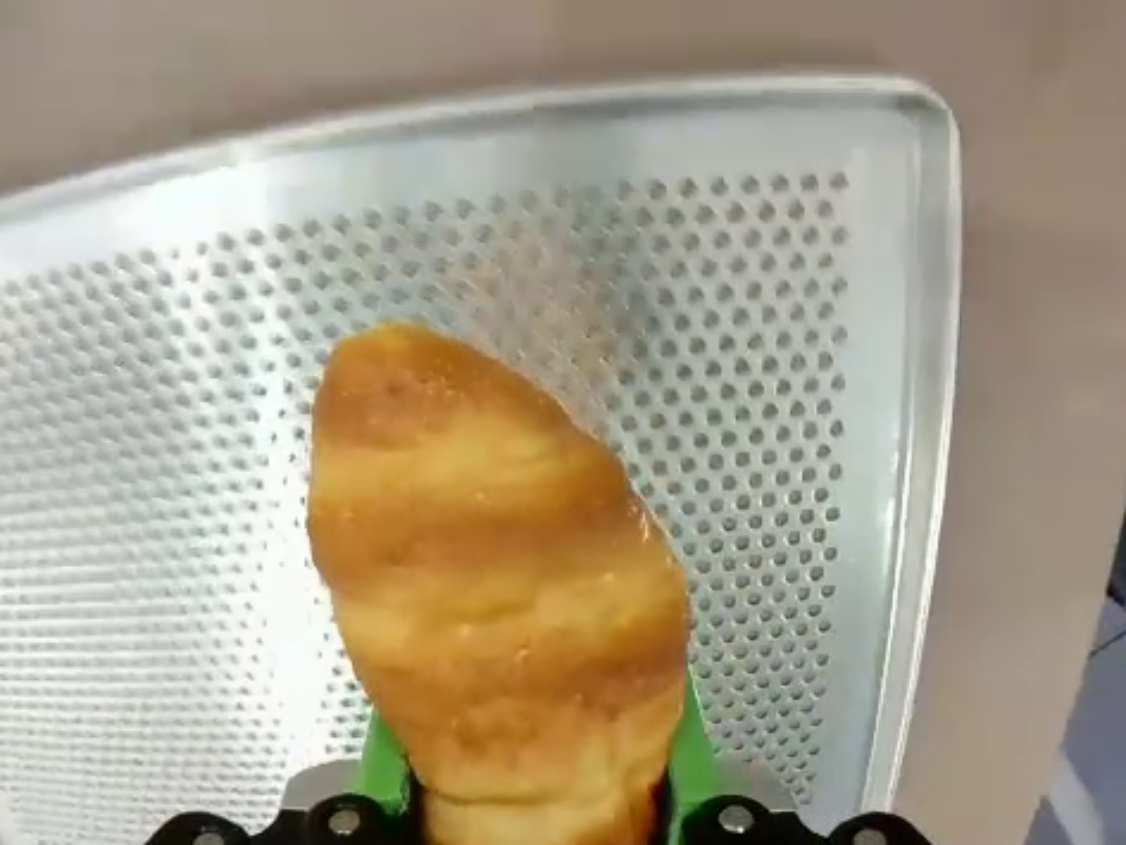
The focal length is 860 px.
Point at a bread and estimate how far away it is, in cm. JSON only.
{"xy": [510, 589], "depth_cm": 10.4}
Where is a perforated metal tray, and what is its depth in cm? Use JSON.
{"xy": [44, 391], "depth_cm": 23.5}
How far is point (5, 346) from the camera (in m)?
0.228
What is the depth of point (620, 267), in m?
0.221
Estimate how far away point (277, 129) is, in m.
0.205
